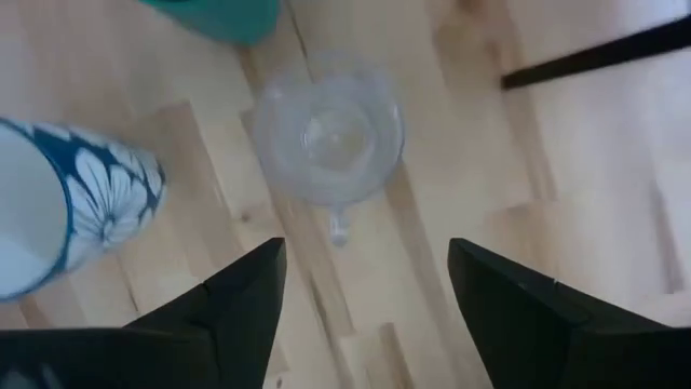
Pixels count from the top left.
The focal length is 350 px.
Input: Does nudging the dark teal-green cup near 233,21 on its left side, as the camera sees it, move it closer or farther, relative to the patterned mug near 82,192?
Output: farther
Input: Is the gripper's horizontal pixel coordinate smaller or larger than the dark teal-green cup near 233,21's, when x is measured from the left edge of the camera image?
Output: larger
